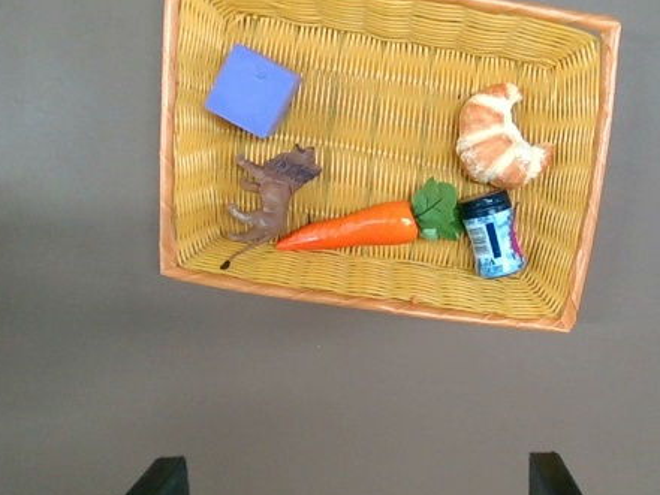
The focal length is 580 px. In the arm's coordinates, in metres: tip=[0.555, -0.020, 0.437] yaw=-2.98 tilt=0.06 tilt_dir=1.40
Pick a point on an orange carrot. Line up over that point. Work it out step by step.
Orange carrot: at (388, 223)
Spot straight below the gripper: (392, 243)
Error right in the picture: about -0.003 m
Error up in the picture: about 0.020 m
Picture right, in the arm's axes = (cos(yaw), sin(yaw)) = (cos(-2.98), sin(-2.98)) = (-0.987, -0.161)
Picture up, in the arm's axes = (-sin(yaw), cos(yaw)) = (0.161, -0.987)
Move = error right * picture right + error up * picture up = -0.003 * (-0.987, -0.161) + 0.020 * (0.161, -0.987) = (0.006, -0.019) m
Target = tip + move = (0.555, -0.020) + (0.006, -0.019) = (0.561, -0.039) m
Length of the move = sqrt(0.006^2 + (-0.019)^2) = 0.01992 m
Already lined up (within 0.02 m)? 0.01992 < 0.02, so yes
